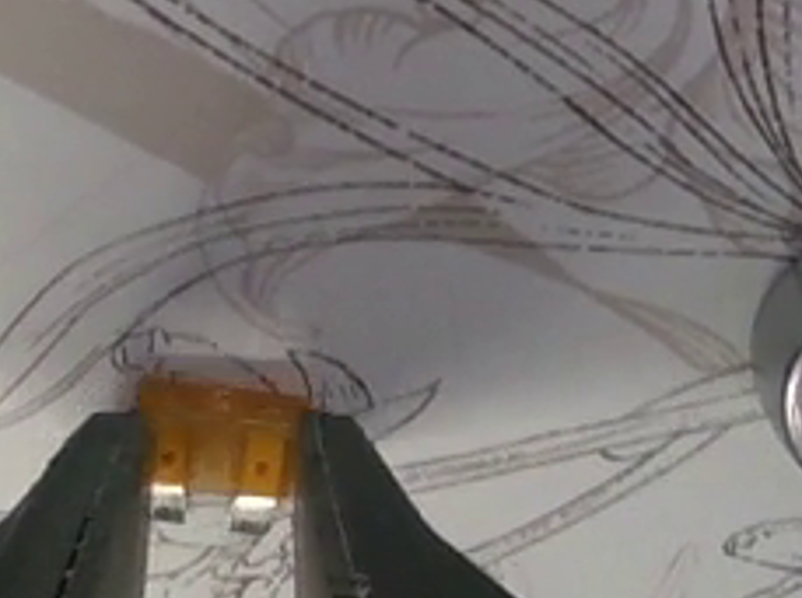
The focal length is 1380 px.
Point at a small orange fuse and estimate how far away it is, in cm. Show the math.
Location: (218, 438)
Edges: (205, 498), (226, 381)
Apparent span = sqrt((226 - 205)^2 + (498 - 381)^2) = 119 px
Real span: about 1.3 cm
Depth = focal length * real span / apparent span = 1380 * 1.3 / 119 = 15.1 cm
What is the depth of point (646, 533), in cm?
16.2
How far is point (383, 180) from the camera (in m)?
0.140
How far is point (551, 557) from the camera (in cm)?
16.3
